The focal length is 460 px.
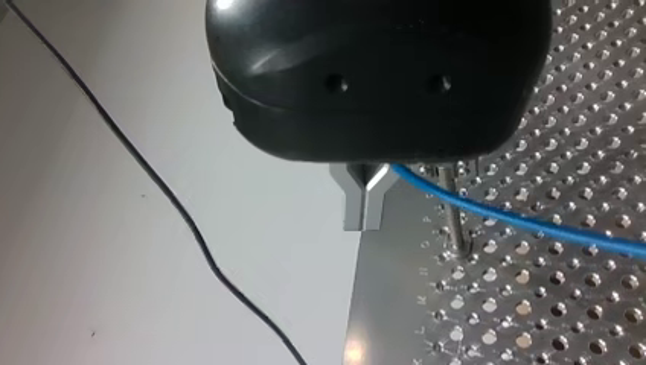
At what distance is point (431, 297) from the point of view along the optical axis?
0.313 metres

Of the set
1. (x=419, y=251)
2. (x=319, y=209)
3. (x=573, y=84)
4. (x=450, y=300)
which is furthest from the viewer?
(x=319, y=209)

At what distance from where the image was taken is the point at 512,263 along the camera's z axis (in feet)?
1.006

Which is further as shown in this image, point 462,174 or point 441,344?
point 462,174

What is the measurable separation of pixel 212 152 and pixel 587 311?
1.341ft

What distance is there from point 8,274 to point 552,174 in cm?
69.9

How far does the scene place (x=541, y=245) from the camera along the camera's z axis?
306mm

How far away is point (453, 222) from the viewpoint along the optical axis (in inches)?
11.22

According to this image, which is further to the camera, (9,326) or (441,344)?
(9,326)

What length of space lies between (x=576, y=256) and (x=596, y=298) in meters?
0.028

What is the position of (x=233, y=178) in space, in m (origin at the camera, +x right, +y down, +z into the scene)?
(-0.104, -0.020, 0.511)

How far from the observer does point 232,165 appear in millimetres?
520

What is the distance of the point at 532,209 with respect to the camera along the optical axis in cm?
32.2

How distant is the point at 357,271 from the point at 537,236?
0.125 metres

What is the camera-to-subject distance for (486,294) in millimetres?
303

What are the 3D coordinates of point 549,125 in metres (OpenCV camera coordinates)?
(0.164, -0.053, 0.345)

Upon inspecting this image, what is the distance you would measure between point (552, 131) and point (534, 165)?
3.1cm

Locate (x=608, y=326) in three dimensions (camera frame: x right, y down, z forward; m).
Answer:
(0.165, 0.076, 0.273)

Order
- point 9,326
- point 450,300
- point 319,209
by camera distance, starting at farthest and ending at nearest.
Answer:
1. point 9,326
2. point 319,209
3. point 450,300

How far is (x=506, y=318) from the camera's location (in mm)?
293

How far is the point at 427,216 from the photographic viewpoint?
341mm

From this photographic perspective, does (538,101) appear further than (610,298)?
Yes

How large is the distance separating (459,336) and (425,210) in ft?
0.304
